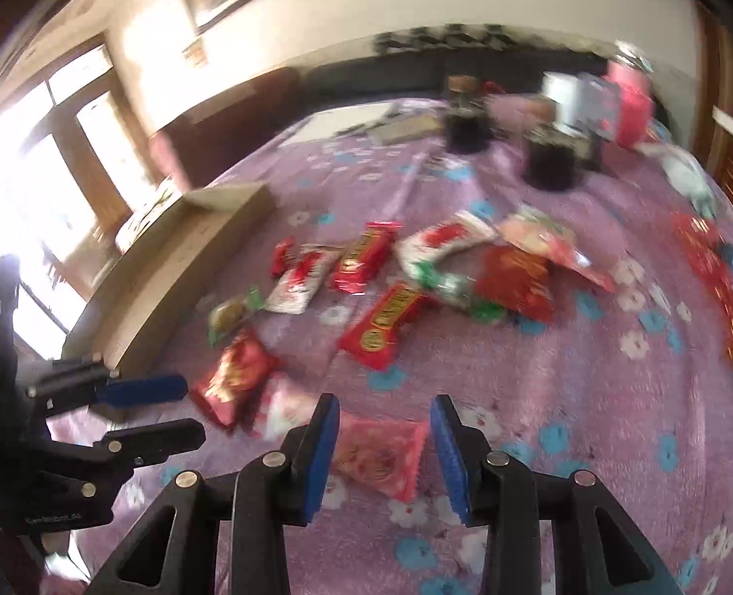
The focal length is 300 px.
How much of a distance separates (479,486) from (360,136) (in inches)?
20.24

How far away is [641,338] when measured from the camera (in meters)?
0.13

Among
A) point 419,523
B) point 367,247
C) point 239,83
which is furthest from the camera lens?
point 239,83

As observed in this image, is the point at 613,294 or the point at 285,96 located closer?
the point at 613,294

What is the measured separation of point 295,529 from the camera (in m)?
0.12

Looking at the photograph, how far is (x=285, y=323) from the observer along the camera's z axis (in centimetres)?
21.5

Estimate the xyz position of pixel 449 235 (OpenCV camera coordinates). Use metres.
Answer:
(0.063, -0.048, 0.223)

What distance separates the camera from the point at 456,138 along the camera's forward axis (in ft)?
1.09

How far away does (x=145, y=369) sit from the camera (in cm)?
21.7

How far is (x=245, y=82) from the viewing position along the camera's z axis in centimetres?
121.9

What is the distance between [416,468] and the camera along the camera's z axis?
0.418ft

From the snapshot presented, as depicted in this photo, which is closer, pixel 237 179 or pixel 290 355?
pixel 290 355

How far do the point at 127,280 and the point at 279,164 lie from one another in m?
0.30

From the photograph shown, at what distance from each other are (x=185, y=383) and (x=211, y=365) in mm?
43

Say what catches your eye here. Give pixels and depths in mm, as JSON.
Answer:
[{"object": "pink-and-white packet", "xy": [380, 458], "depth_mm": 135}]

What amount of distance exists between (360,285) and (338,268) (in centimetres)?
2.3

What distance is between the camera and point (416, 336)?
181 millimetres

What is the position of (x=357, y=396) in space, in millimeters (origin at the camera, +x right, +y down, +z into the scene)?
(-5, 55, 164)
